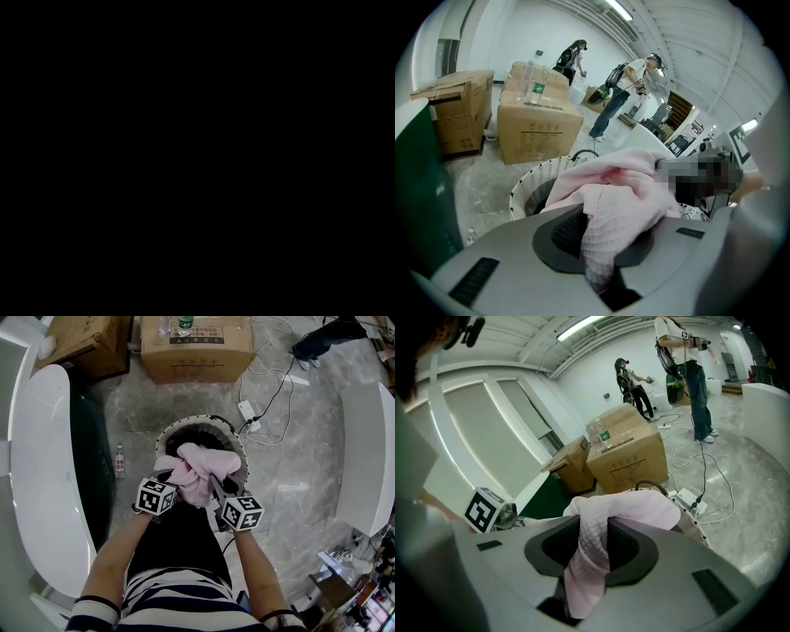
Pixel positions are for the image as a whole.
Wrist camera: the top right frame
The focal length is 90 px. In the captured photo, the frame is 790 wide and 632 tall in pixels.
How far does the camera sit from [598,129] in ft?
4.513

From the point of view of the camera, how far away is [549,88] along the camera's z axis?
0.635 m

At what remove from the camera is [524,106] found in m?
0.381

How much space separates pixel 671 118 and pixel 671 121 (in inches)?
5.64

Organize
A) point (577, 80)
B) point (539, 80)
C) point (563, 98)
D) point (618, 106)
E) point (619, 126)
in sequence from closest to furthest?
point (539, 80)
point (563, 98)
point (618, 106)
point (577, 80)
point (619, 126)

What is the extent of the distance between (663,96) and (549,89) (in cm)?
561.8

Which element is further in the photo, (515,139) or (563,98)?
(563,98)

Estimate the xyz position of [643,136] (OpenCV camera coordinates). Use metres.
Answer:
(0.909, -0.361, 1.461)

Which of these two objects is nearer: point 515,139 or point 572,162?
point 572,162

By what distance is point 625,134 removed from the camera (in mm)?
2644

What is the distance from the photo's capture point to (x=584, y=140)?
1.286 metres

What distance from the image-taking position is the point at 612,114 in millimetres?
1219

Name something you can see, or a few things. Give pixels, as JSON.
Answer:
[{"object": "fabric", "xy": [605, 235]}]

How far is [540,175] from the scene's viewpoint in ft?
1.026

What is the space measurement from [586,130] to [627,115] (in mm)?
3649

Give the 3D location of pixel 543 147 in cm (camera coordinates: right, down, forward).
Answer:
(-33.4, -7.5, 62.6)

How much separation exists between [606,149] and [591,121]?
3.058 feet

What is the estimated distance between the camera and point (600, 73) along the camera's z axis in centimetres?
239.0
